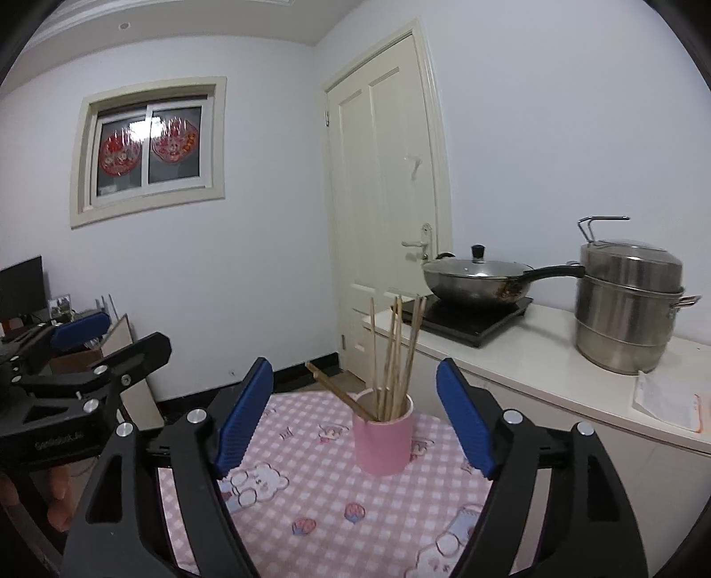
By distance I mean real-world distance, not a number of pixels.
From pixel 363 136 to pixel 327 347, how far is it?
1414 mm

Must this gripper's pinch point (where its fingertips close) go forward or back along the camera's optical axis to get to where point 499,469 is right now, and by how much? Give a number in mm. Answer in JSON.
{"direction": "back", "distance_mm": 71}

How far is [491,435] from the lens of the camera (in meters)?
0.071

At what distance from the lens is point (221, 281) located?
1.491 metres

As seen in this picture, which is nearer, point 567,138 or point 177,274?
point 567,138

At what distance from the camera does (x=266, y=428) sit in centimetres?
42.9

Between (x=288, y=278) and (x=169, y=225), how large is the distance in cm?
82.2

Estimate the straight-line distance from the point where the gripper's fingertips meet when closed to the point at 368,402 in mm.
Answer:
259

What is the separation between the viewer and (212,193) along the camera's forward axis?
4.532 ft

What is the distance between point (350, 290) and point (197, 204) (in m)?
1.070

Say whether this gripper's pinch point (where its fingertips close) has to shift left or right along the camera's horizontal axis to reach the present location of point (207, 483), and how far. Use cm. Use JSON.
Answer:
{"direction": "left", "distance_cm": 3.8}

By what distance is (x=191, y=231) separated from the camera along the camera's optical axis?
1353 mm

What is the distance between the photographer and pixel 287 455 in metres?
0.365

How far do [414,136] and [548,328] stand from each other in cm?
93.6

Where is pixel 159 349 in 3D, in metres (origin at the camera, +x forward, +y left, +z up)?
(0.114, 0.100, -0.031)

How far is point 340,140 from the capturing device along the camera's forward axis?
1504mm

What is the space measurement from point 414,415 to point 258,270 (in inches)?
54.66

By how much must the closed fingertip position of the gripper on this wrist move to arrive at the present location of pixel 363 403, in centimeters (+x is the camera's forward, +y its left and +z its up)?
(22.5, -1.3, -11.8)

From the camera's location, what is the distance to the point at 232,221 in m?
1.474

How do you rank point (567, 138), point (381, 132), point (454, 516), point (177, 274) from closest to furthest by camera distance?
1. point (454, 516)
2. point (567, 138)
3. point (381, 132)
4. point (177, 274)

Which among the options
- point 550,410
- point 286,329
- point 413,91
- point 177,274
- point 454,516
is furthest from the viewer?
point 286,329

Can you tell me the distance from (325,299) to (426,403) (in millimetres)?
1356

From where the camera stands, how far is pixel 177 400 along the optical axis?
139.7cm

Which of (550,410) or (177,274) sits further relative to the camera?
(177,274)

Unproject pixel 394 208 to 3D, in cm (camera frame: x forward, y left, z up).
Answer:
(126.5, -19.4, 38.7)

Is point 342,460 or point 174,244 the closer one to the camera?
point 342,460

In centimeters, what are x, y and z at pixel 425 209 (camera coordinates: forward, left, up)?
(110.2, -30.5, 34.1)
